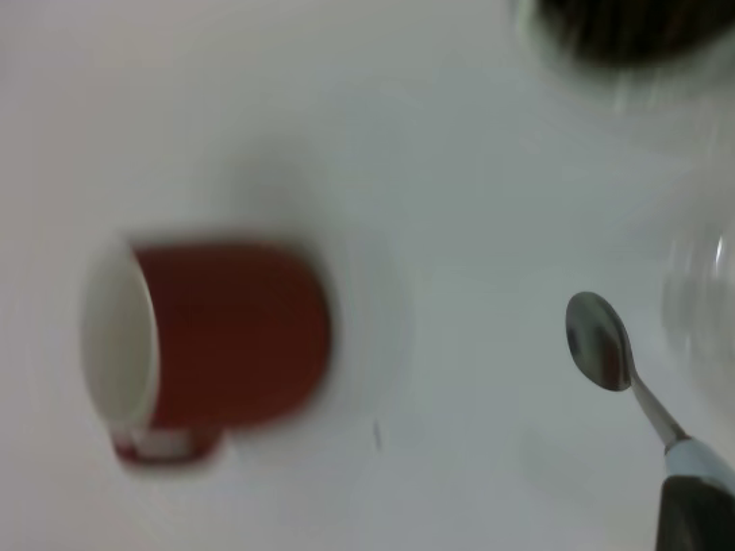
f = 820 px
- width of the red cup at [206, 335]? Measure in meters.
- 0.110 m
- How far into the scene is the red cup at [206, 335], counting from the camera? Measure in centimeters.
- 33.3 cm
